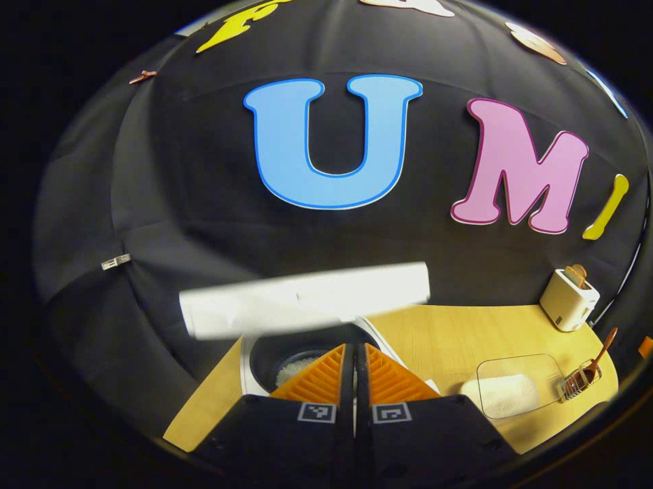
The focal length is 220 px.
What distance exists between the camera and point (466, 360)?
0.365 metres

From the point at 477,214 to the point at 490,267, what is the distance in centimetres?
18.9

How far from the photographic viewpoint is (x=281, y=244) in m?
0.526

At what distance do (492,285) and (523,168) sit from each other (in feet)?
1.235

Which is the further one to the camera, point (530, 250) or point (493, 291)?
point (493, 291)

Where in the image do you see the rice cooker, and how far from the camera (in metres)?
(292,360), 0.369 metres

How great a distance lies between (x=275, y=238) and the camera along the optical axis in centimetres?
51.7

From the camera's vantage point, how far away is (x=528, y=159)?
259 mm

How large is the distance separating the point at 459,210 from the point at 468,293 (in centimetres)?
30.3

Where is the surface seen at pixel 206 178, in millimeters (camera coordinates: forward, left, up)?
(453, 297, 180)

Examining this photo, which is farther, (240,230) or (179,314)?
(179,314)

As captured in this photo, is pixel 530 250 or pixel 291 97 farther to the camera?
pixel 530 250

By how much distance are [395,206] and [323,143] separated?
0.196 meters

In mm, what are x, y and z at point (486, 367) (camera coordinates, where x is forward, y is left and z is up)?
(327, -359, -329)

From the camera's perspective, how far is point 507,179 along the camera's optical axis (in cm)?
30.3

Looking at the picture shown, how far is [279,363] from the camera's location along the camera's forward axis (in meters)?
0.350

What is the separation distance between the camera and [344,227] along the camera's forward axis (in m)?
0.460

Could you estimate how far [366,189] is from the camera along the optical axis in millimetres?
394
